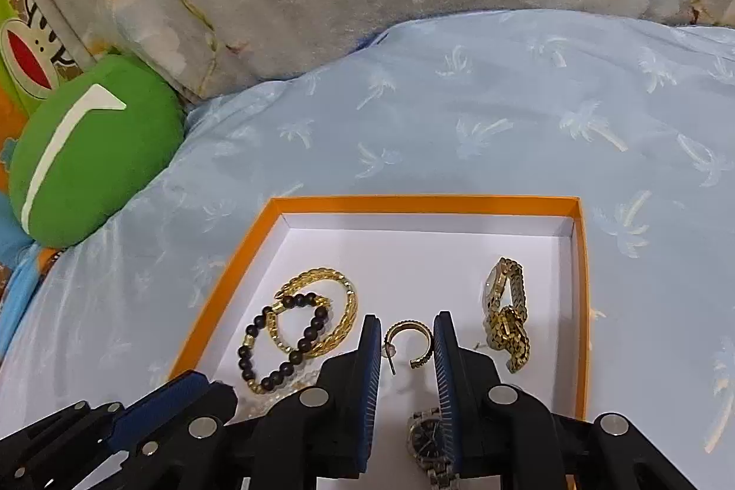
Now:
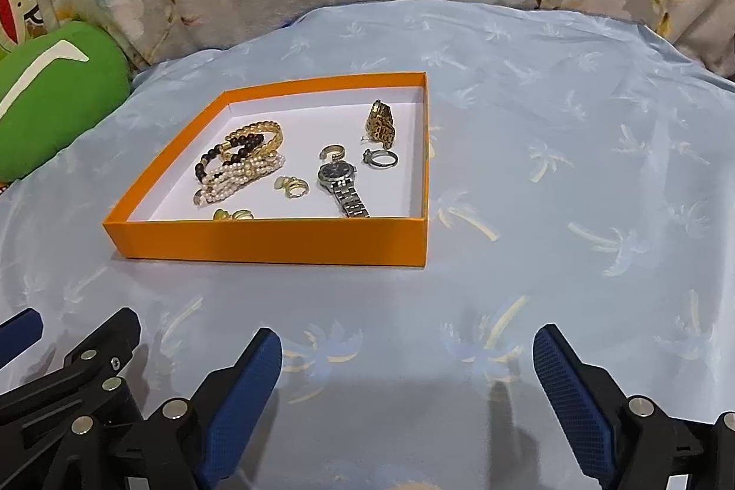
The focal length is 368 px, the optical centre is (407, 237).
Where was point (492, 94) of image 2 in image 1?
[668, 219]
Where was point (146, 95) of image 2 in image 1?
[191, 161]
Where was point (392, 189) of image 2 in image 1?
hidden
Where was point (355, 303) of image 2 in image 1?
out of view
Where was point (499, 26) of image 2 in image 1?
[660, 62]
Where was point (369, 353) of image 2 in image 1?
out of view
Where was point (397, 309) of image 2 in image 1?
out of view
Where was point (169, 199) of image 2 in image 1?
hidden
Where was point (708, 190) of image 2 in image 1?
out of view
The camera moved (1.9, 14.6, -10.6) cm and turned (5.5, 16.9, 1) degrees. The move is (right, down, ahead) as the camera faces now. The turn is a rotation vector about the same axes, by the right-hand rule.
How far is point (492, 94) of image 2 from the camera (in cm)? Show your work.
Match in image 1: (668, 219)
Lens distortion: too large to triangulate
Depth by eye ~ 33.4 cm
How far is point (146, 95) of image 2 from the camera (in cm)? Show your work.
Match in image 1: (191, 161)
Lens distortion: too large to triangulate
Depth by eye ~ 38.7 cm
